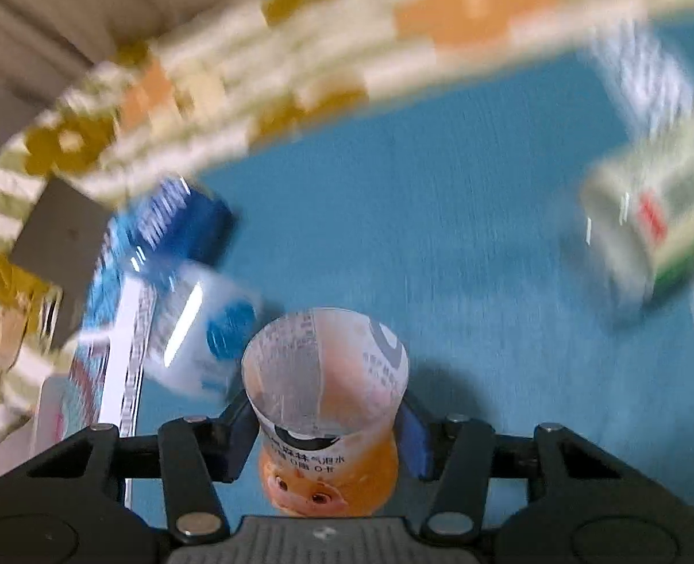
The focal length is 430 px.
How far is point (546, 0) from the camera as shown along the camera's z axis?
0.522 metres

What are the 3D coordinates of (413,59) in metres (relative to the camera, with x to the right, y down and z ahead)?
(0.108, -0.350, 0.604)

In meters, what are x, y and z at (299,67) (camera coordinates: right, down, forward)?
(-0.085, -0.411, 0.743)

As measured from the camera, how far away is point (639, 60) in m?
0.226

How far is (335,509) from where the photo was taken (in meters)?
0.127

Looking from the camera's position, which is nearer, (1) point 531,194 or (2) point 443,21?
(1) point 531,194

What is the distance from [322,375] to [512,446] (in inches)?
2.36

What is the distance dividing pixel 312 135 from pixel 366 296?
16.5cm

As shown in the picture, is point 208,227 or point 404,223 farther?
point 208,227

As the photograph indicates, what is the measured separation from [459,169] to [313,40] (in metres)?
0.651

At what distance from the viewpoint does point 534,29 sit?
20.29 inches

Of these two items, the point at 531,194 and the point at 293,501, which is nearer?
the point at 293,501

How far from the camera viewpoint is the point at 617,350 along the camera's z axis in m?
0.178

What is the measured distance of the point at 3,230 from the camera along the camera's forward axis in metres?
0.920

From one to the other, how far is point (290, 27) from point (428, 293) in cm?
82.4

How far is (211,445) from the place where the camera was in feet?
0.324

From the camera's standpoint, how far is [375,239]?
272 mm

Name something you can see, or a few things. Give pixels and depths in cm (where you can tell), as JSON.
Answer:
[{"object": "green-labelled cup", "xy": [673, 204], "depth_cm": 13.6}, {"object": "orange cup", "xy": [326, 405]}]
